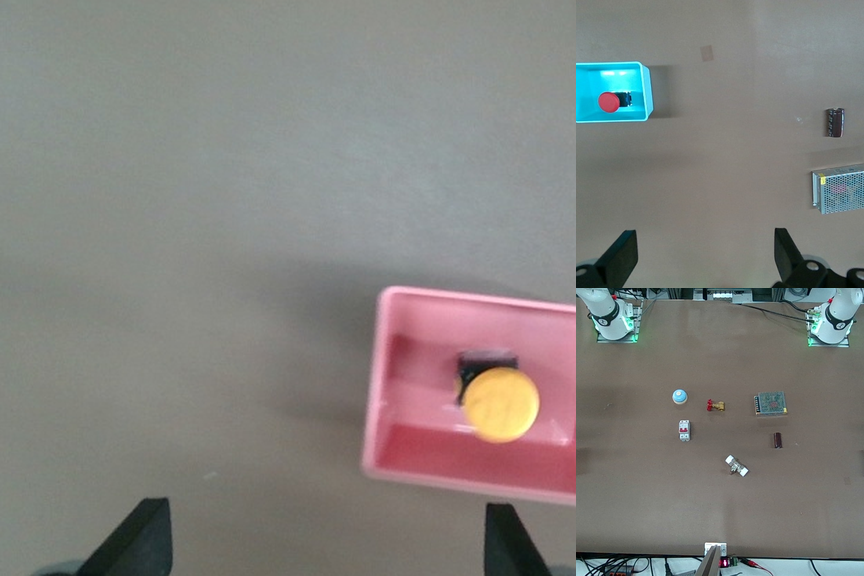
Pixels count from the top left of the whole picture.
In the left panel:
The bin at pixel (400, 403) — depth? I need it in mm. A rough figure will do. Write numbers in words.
Three hundred sixty-seven millimetres.
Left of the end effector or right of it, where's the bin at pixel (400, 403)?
Right.
